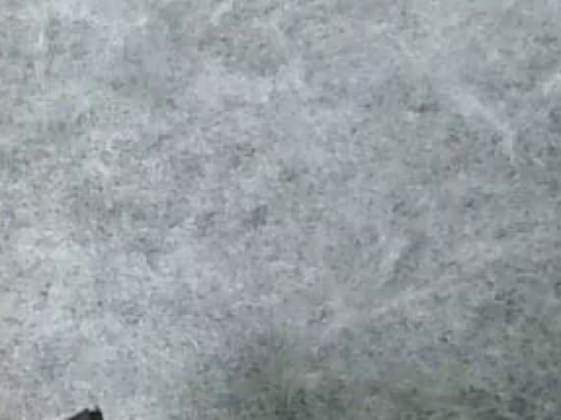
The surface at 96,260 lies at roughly 0.181 meters from the camera.
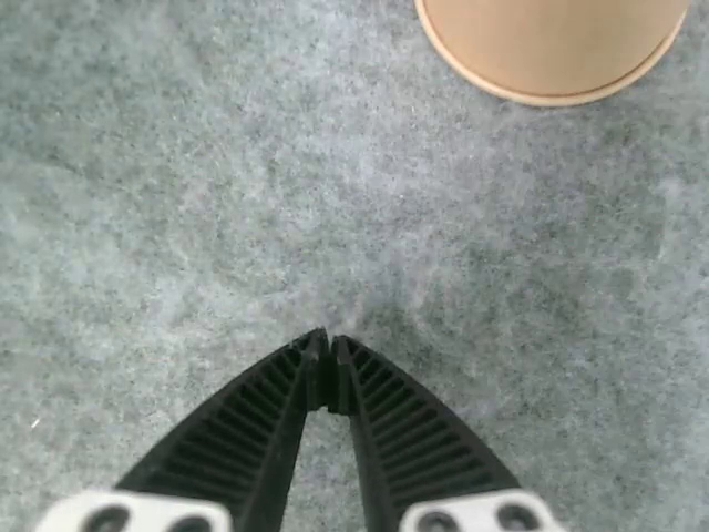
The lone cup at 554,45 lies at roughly 0.130 meters from the camera.
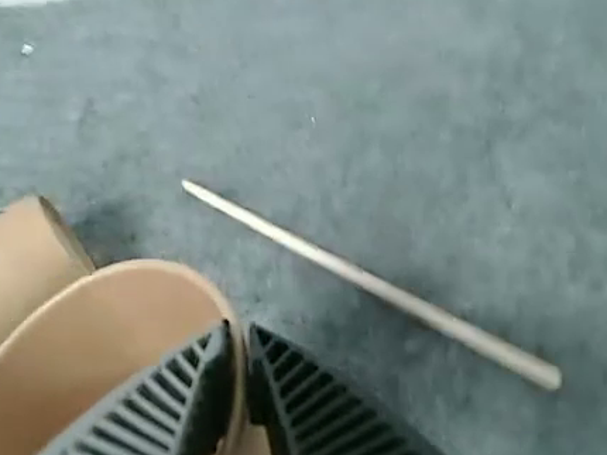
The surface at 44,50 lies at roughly 0.426 meters from the camera.
